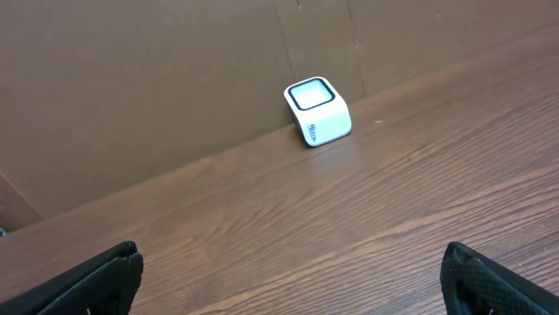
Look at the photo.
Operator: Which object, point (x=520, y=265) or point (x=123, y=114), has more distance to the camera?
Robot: point (x=123, y=114)
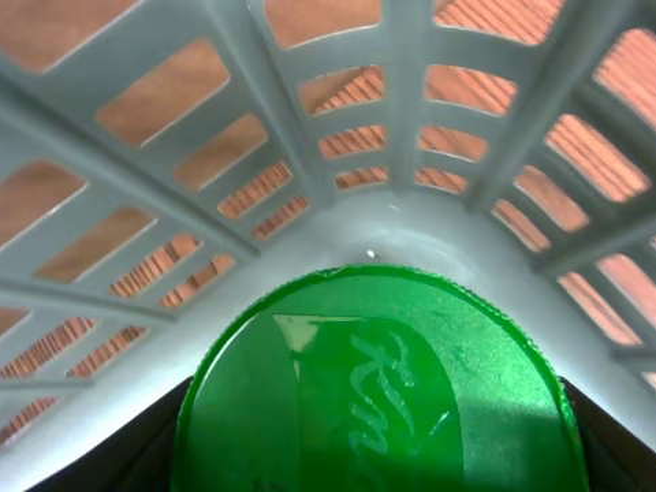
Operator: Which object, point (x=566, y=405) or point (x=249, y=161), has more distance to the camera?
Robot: point (x=249, y=161)
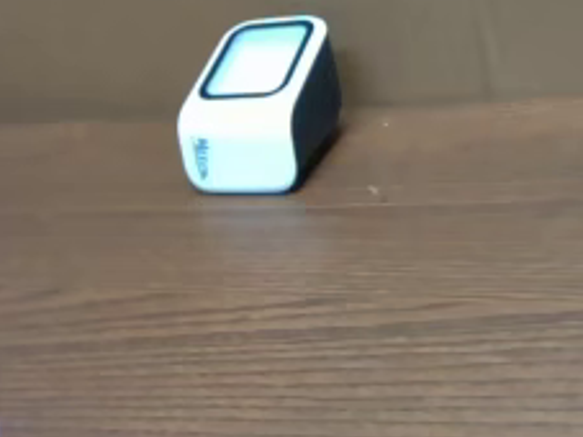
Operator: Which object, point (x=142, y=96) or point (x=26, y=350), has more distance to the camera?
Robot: point (x=142, y=96)
